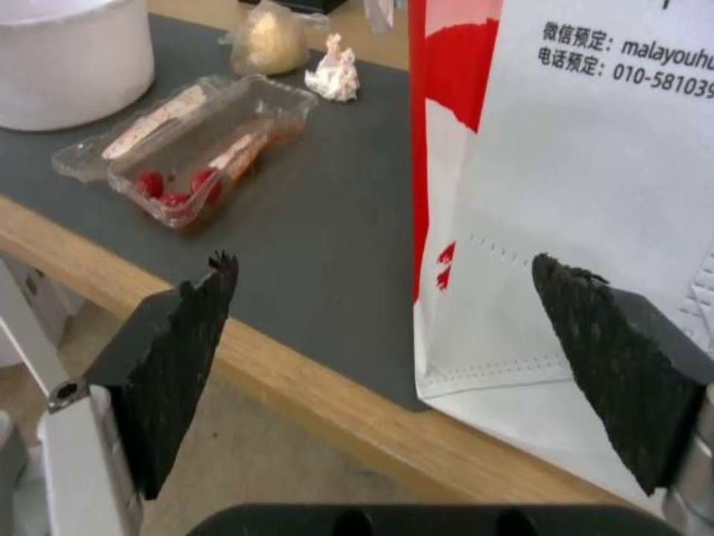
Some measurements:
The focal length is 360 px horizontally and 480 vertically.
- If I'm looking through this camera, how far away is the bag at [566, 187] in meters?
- The bag at [566, 187] sits about 0.141 m away.
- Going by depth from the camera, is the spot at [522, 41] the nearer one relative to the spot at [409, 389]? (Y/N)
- Y
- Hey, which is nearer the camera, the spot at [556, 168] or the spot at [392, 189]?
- The spot at [556, 168] is nearer.
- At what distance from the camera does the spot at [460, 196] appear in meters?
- 0.166 m, roughly.
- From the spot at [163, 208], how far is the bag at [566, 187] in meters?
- 0.283 m or so.
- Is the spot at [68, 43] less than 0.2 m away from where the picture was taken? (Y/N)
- N
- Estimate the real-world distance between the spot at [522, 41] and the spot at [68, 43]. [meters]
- Roughly 0.449 m in a straight line.
